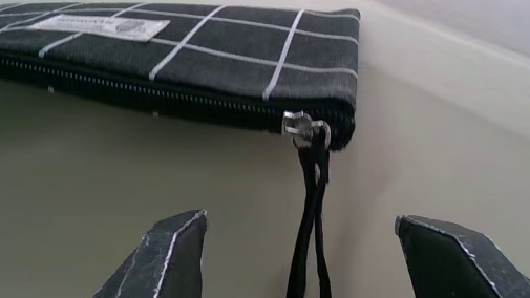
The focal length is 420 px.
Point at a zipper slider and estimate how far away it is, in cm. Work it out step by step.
Position in the image: (298, 126)
Edge pixels: (281, 128), (329, 130)
Size in the image = √((329 - 281)² + (130 - 128)²) = 48 px
Actual size ≈ 1.6 cm
Distance from the camera = focal length × actual size / size in the image = 420 × 1.6 / 48 = 14.0 cm
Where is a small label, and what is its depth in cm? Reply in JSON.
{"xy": [134, 29], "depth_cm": 17.5}
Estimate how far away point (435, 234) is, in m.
0.083
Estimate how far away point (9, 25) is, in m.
0.186
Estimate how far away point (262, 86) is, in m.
0.141
